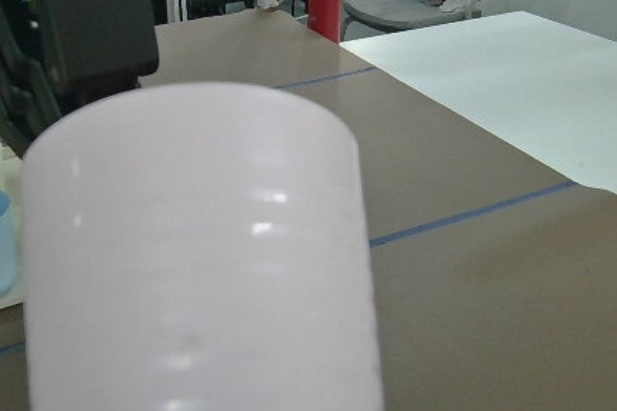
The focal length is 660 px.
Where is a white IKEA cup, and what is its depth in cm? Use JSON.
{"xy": [200, 321], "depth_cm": 12.4}
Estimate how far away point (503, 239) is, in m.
0.659
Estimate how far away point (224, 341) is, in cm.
12.4
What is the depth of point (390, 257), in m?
0.640
